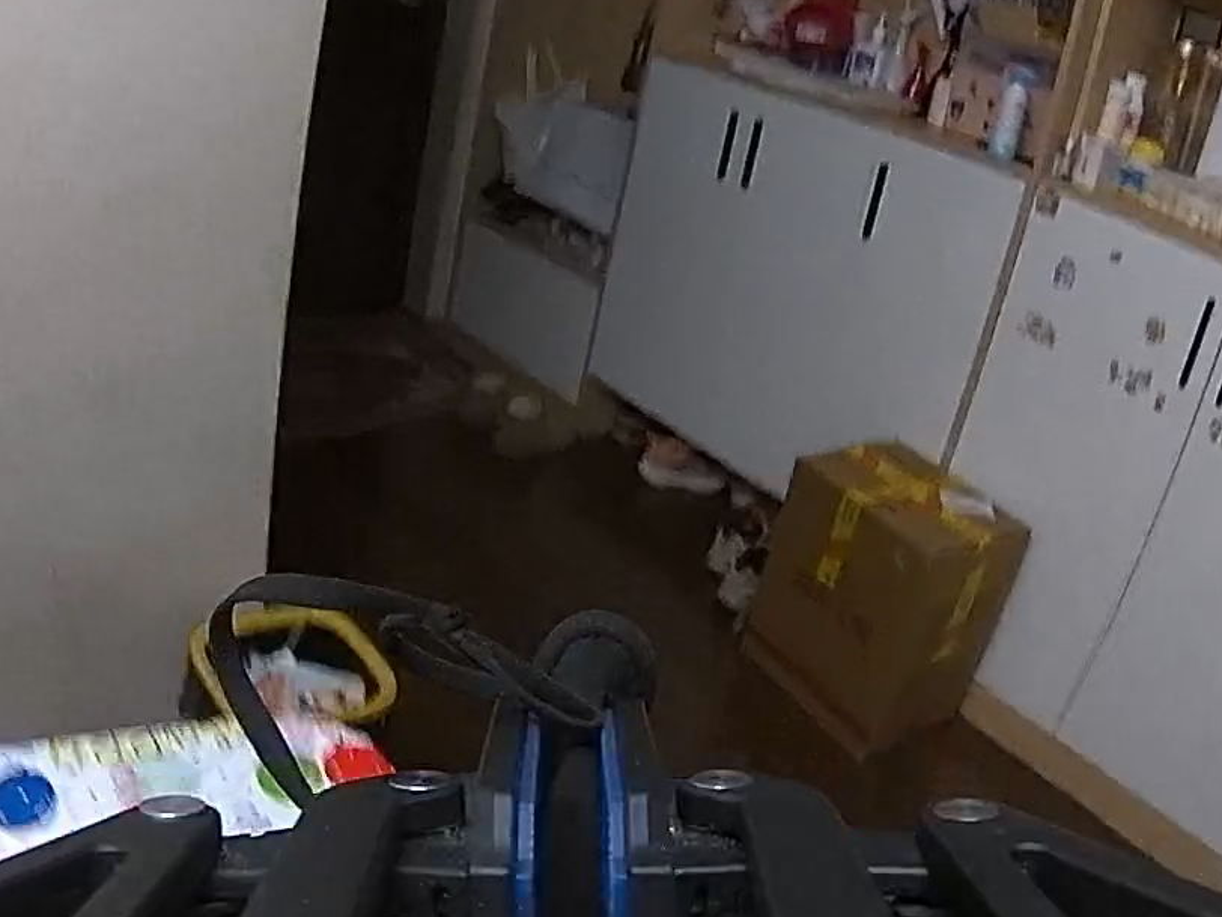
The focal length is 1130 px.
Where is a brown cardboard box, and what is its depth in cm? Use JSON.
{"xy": [890, 563], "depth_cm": 178.7}
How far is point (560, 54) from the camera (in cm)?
299.1
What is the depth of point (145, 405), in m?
1.256
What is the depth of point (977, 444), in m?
1.943
